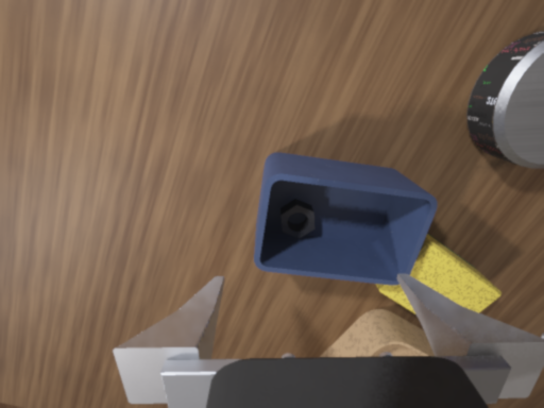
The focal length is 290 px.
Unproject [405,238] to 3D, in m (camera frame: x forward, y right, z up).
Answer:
(0.208, 0.095, -0.025)

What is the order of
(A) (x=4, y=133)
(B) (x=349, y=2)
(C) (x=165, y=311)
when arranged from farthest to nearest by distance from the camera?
(C) (x=165, y=311), (A) (x=4, y=133), (B) (x=349, y=2)

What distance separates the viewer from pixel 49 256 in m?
0.255

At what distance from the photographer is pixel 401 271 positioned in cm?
20.8

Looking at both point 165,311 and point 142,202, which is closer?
point 142,202

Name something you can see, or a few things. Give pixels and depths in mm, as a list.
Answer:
- sponge (446, 278): 226 mm
- bin (342, 220): 243 mm

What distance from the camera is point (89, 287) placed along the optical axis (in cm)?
26.9

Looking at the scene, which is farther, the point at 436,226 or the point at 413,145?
the point at 436,226

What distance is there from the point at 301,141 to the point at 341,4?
0.090 meters

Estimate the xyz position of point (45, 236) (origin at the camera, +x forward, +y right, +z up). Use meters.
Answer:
(0.247, -0.193, -0.028)

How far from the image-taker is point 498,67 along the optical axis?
18.5 centimetres

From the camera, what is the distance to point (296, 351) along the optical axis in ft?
1.008

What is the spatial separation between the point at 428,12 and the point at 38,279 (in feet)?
1.235

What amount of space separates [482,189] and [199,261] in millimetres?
247

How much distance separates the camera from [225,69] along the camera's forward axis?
199 mm

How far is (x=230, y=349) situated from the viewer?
304 millimetres

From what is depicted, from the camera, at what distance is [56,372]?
313 mm

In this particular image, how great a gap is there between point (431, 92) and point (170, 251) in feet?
0.791
